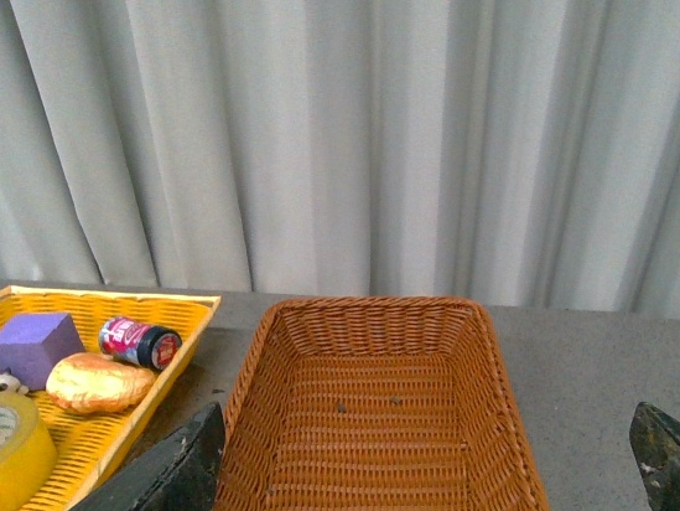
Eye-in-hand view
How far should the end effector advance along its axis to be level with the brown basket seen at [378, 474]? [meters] That'd be 0.211 meters.
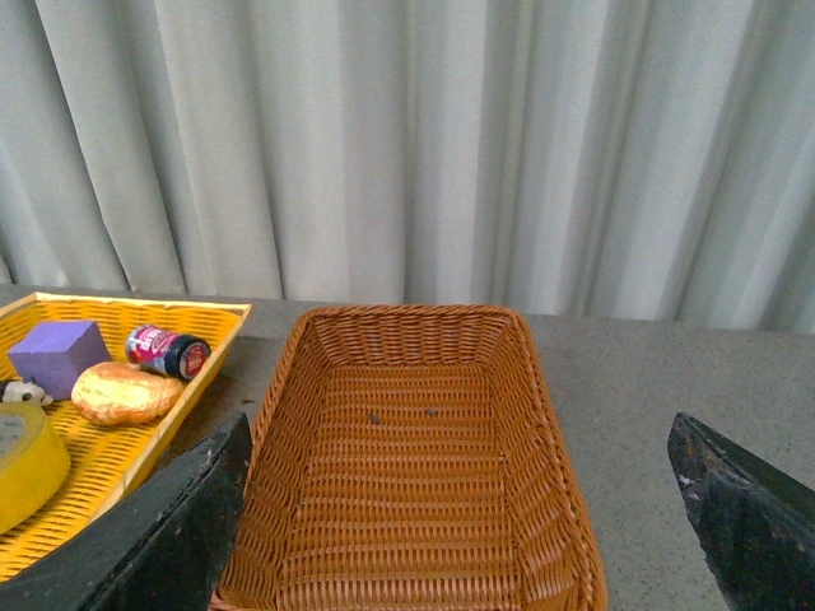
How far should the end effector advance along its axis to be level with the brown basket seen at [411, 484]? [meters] That'd be 0.213 meters.
